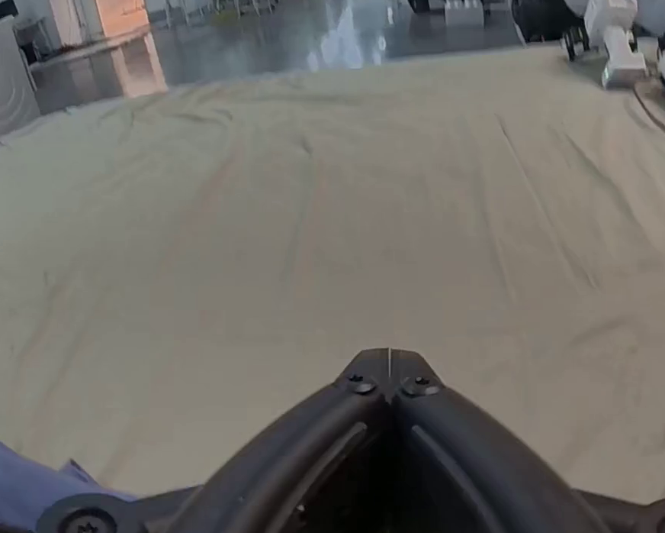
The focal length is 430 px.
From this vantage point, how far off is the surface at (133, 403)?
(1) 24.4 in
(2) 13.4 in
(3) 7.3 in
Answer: (2)
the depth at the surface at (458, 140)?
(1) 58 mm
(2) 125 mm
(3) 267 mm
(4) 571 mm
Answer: (4)
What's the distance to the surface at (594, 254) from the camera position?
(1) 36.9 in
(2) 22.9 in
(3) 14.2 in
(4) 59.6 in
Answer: (3)
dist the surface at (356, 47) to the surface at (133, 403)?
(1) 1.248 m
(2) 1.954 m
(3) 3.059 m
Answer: (3)
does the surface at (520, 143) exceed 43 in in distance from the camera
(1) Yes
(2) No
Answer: (2)
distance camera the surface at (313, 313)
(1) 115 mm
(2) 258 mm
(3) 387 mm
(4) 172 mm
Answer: (3)
